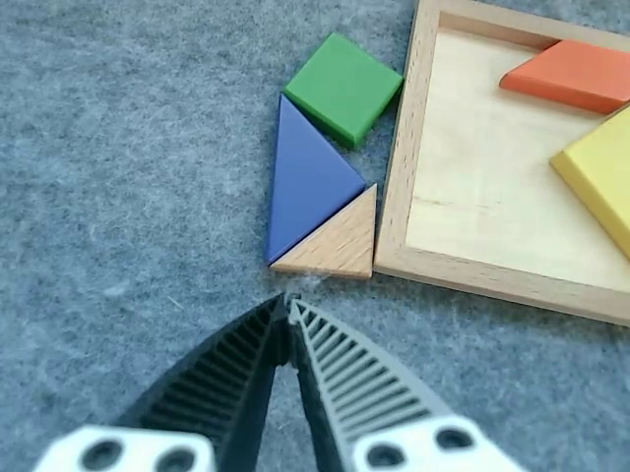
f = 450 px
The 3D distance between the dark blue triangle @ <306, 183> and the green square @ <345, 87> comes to 39 millimeters.
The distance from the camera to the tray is 157 millimeters.
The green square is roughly 32 millimeters across.
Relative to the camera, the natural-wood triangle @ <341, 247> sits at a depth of 146 millimeters.
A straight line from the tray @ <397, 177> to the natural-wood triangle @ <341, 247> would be 34 millimeters long.
